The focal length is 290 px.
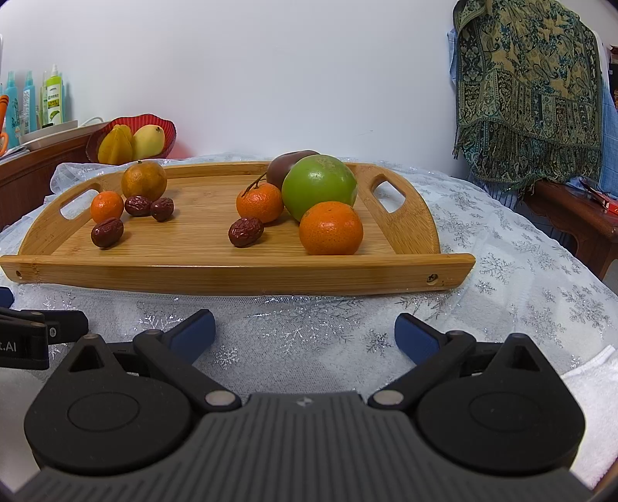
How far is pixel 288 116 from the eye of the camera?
65.5cm

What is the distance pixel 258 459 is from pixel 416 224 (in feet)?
0.65

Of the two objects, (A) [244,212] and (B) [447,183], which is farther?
(B) [447,183]

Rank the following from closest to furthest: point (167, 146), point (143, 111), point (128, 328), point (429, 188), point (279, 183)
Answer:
point (128, 328)
point (279, 183)
point (429, 188)
point (167, 146)
point (143, 111)

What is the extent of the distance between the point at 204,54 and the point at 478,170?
702 millimetres

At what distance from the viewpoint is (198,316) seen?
0.12 m

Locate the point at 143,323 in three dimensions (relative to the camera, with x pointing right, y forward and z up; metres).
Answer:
(-0.096, 0.147, -0.045)

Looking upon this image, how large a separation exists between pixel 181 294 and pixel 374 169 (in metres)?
0.25

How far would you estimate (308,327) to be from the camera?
0.15 m

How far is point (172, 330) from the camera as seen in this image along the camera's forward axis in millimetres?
99

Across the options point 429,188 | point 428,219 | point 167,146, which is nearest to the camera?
point 428,219

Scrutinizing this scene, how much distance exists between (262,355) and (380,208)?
0.583 ft

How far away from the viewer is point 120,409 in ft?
0.15

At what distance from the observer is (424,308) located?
0.17 meters

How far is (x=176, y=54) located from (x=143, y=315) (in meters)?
0.71

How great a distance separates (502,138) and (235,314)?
668 mm

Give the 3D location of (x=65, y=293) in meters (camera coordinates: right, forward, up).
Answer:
(-0.173, 0.151, -0.033)

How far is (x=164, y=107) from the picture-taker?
2.060 feet

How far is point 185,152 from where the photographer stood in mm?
689

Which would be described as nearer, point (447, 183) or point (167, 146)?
point (447, 183)

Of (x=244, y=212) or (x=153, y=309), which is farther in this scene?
(x=244, y=212)

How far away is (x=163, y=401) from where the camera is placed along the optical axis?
0.05 metres

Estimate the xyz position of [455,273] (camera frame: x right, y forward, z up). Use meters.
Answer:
(0.096, 0.168, -0.017)
